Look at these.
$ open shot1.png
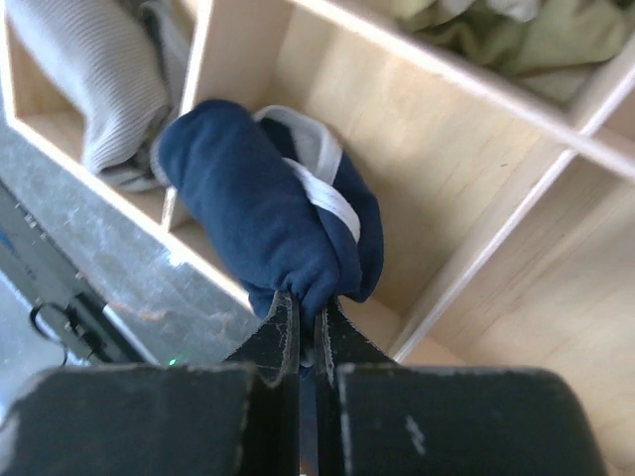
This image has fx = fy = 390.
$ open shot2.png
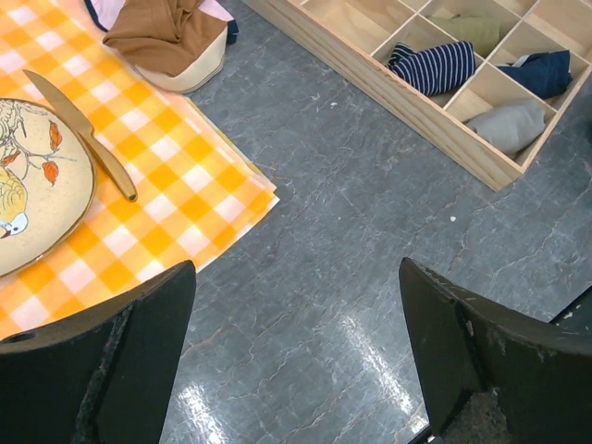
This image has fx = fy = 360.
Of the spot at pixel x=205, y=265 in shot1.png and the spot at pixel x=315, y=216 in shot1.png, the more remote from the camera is the spot at pixel x=205, y=265 in shot1.png.
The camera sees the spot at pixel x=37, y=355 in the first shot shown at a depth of 17.5 inches.
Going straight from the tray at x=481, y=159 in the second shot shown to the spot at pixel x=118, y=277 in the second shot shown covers 16.3 inches.
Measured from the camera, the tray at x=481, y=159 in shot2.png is 16.6 inches away.
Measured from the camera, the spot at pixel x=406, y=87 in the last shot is 16.5 inches away.
